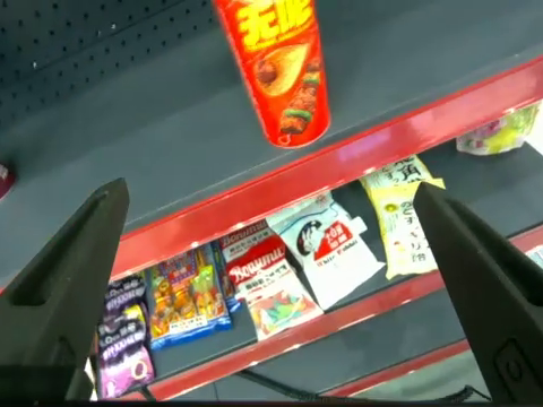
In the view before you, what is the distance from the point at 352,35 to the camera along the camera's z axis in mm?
422

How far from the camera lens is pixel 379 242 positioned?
27.81 inches

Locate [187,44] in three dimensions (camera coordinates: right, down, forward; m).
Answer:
(-0.119, -0.224, 0.518)

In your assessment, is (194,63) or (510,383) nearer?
(510,383)

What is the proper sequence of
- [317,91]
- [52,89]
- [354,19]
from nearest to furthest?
[317,91]
[354,19]
[52,89]

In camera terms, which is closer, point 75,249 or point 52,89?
point 75,249

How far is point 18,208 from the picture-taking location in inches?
16.01

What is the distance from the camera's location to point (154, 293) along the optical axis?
2.392 ft

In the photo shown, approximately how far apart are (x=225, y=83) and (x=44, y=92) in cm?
28.0

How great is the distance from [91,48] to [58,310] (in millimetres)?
517

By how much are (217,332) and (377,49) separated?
0.535m

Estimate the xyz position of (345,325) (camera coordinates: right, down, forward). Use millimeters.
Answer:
(136, 225, 687)

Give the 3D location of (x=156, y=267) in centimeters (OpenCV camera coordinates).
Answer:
(-23.9, 13.4, 75.6)

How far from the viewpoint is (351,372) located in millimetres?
962

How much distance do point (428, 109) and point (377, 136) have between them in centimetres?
4.8

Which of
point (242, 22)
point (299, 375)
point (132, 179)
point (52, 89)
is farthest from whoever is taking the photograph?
point (299, 375)

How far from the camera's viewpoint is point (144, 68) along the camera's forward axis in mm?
515

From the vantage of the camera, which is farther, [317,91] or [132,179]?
[132,179]

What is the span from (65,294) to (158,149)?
1.115ft

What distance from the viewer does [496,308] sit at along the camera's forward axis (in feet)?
0.292

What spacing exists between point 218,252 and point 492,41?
0.573 meters

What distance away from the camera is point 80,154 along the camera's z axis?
1.431ft

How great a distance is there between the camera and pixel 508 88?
33.9 cm
